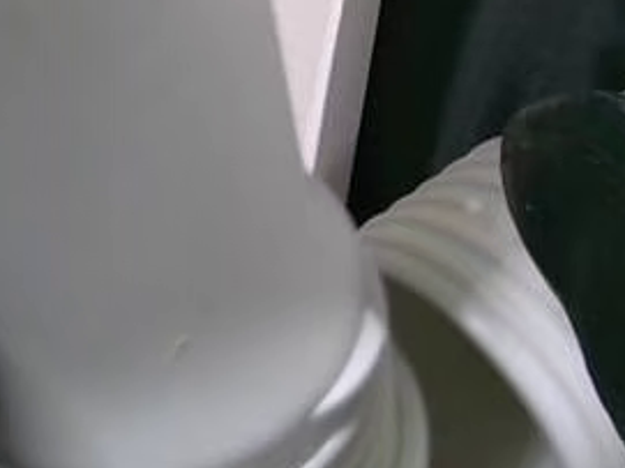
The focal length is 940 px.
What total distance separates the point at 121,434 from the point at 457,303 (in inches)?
1.95

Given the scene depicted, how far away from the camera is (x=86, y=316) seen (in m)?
0.07

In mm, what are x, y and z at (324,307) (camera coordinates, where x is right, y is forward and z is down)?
(1, 84, 6)

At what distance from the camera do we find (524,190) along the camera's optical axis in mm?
96

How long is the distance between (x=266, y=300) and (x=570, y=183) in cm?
3.2

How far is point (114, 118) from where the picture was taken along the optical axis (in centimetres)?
6.3

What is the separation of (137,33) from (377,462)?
53mm

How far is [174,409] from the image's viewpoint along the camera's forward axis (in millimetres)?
75

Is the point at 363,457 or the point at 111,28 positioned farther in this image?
the point at 363,457

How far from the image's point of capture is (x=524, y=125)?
0.10 meters

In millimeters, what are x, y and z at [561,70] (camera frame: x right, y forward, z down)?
(54, 213, -37)

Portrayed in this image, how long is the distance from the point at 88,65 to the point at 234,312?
0.97 inches

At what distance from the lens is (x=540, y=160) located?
0.311 feet

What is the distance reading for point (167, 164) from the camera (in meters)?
0.07

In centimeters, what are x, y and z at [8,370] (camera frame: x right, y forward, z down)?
(-2.5, 7.5, 1.1)

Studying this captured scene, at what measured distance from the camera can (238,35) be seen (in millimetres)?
66

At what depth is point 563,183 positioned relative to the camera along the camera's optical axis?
0.09m
